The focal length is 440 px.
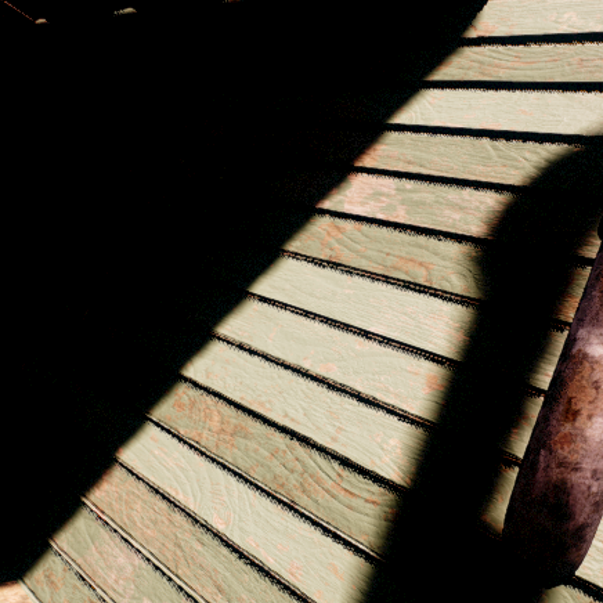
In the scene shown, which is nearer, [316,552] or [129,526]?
[316,552]

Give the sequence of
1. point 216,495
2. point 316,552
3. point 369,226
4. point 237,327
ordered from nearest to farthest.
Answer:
1. point 316,552
2. point 216,495
3. point 369,226
4. point 237,327

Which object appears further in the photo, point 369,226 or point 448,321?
point 369,226

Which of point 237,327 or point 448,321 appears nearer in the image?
point 448,321

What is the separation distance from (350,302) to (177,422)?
86 centimetres

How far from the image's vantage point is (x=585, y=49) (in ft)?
5.12

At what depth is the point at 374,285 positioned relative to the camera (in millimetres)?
1624

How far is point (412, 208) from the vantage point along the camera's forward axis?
65.3 inches

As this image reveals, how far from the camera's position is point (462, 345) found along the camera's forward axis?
136cm

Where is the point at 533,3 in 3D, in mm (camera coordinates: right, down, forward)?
(911, -1157, 1735)

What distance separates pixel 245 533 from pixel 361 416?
57 centimetres

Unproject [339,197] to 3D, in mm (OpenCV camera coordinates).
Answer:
(167, -423, 1857)

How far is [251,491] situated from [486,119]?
5.28 feet

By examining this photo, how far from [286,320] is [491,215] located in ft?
2.78

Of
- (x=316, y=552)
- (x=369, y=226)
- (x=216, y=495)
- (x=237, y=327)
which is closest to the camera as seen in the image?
(x=316, y=552)

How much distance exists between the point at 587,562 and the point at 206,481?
1256mm

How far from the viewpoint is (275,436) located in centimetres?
159

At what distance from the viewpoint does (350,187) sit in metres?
1.86

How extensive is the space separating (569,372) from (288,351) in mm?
1038

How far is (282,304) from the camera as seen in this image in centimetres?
179

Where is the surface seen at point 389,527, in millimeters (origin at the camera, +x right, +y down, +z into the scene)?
(266, 682, 1259)

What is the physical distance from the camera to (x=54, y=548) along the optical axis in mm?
1905

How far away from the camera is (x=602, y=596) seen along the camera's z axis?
37.4 inches
